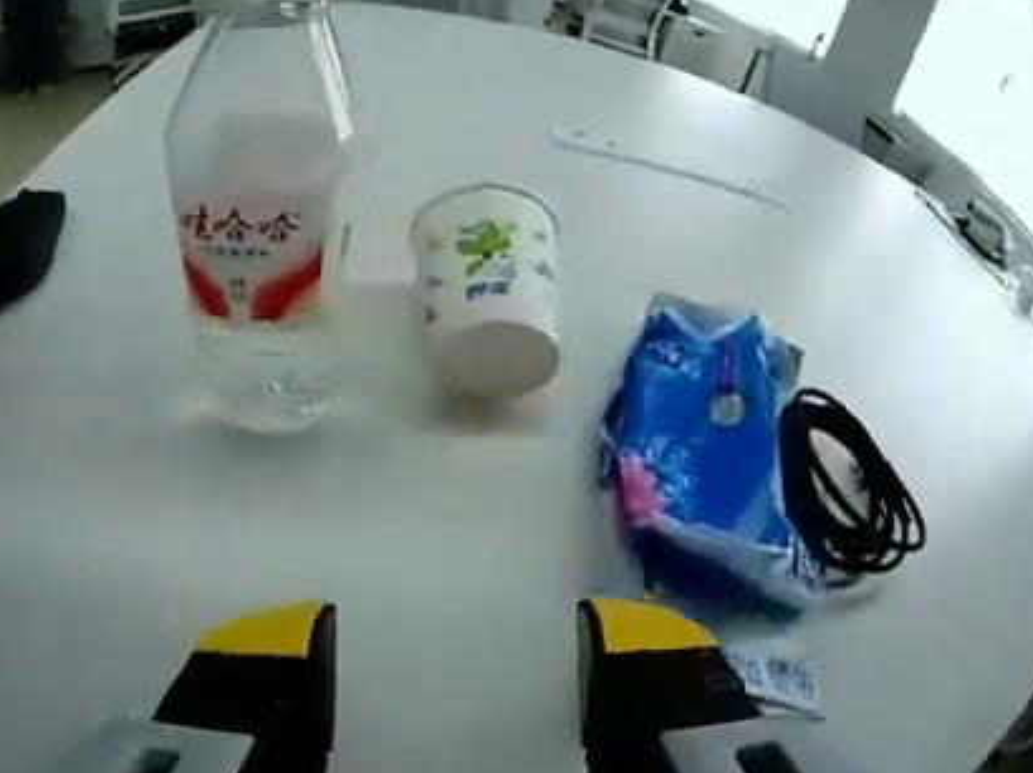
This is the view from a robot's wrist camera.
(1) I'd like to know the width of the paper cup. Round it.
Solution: 5 cm wide.
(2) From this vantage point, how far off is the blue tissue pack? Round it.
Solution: The depth is 23 cm.
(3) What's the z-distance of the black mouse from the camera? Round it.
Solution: The depth is 21 cm.
